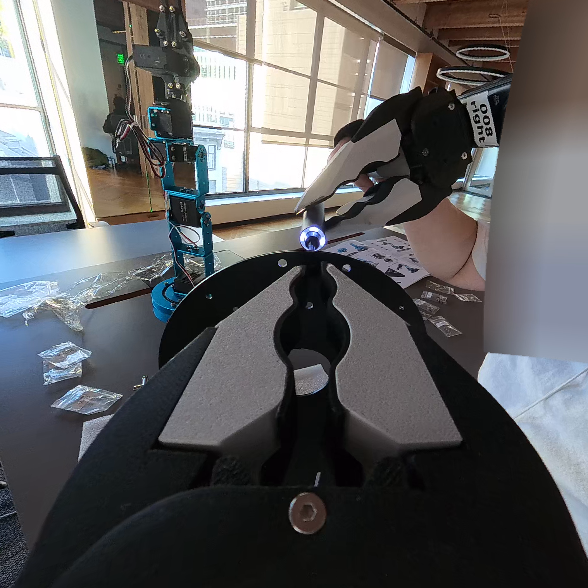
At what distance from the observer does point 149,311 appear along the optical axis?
595 millimetres

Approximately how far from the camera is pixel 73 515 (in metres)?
0.056

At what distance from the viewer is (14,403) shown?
39.8 cm

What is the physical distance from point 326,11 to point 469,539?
5.677 meters

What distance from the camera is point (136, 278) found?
2.256 feet

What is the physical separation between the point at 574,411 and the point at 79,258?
6.190 ft

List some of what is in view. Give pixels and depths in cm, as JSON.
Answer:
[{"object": "instruction sheet", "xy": [383, 257], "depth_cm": 92.7}, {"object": "screwdriver", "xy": [312, 235], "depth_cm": 19.0}, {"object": "dark table", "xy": [17, 326], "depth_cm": 52.2}, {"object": "blue robot arm model", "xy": [182, 205], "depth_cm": 45.4}, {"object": "black round plate", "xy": [226, 286], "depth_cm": 15.1}]

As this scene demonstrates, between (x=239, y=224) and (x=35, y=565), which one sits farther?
(x=239, y=224)

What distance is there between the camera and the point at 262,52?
3927 mm

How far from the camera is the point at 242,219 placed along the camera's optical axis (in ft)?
14.575

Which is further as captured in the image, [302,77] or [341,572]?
[302,77]

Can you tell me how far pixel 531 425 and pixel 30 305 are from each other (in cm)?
71.8

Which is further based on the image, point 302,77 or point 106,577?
point 302,77

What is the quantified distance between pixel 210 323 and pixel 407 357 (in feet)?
0.329

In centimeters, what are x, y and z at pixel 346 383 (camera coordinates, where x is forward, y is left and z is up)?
(7.6, -1.3, -2.2)

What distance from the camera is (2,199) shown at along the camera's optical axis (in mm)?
1998

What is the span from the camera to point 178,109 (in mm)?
386

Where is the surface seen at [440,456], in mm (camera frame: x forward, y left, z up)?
(60, -29, -32)
